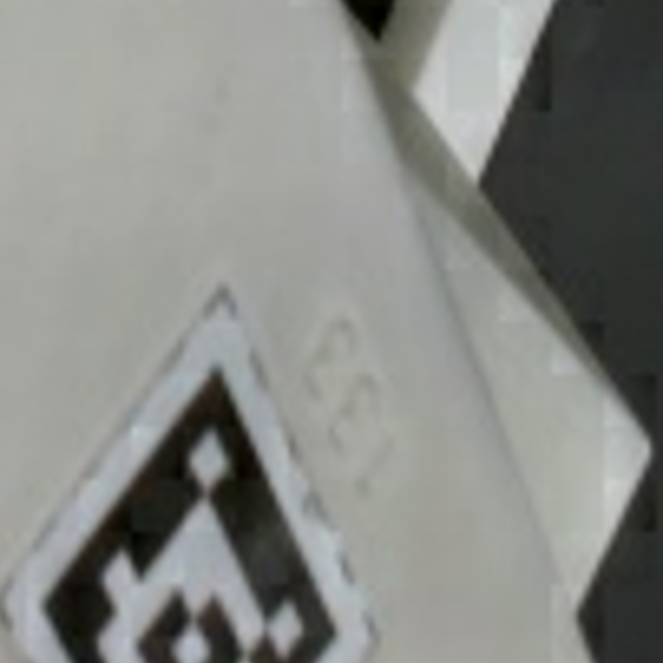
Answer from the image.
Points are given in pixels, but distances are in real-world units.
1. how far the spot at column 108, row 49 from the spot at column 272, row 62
1.4 cm.
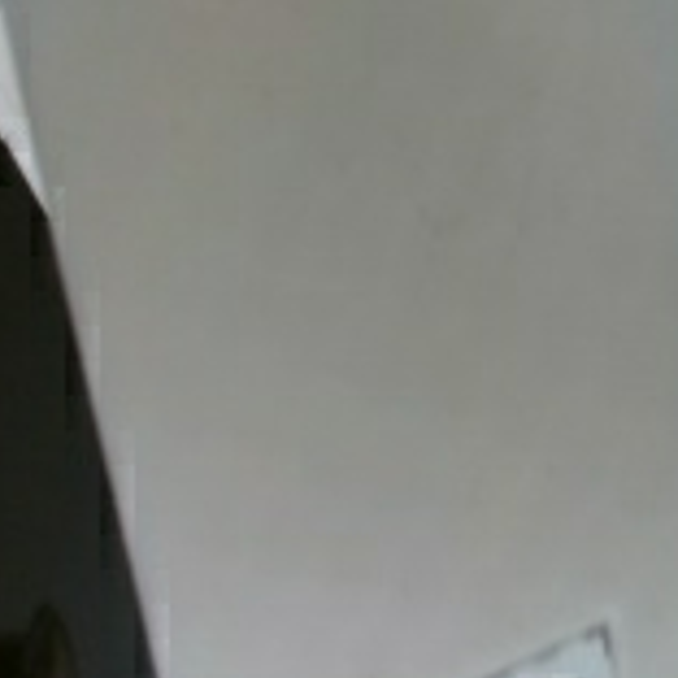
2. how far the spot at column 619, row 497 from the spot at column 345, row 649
2.8 cm.
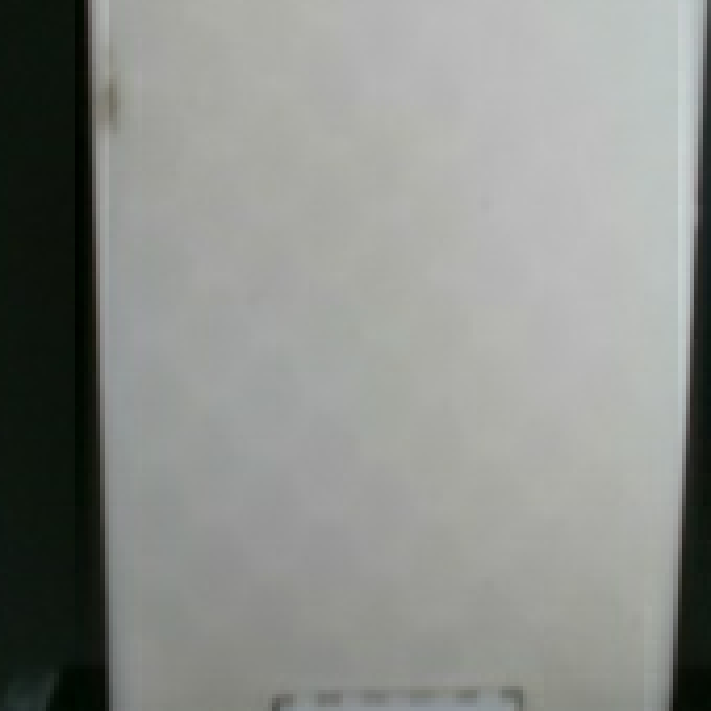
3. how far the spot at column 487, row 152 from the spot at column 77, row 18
5.9 cm.
